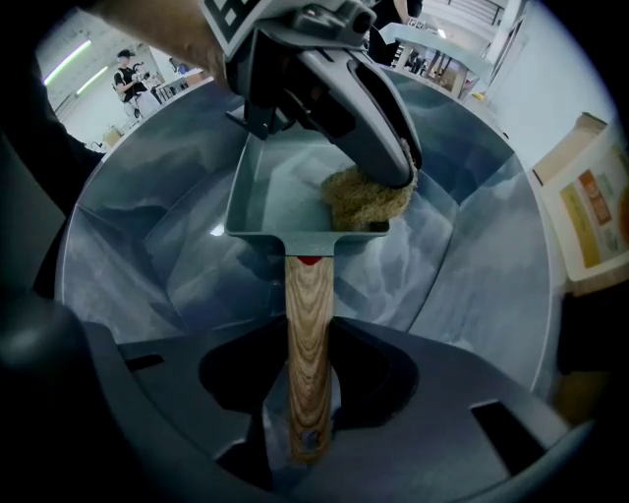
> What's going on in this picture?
A gripper holds a square pan by its wooden handle over a shiny grey surface, while another gripper presses a tan scrubber into the pan.
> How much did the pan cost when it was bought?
Can't tell from the photo.
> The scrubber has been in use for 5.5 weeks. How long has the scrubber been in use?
It has been in use for 5.5 weeks.
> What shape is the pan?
The pan is roughly square.
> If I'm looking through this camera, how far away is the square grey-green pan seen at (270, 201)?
17.7 centimetres.
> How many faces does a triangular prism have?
Five faces.
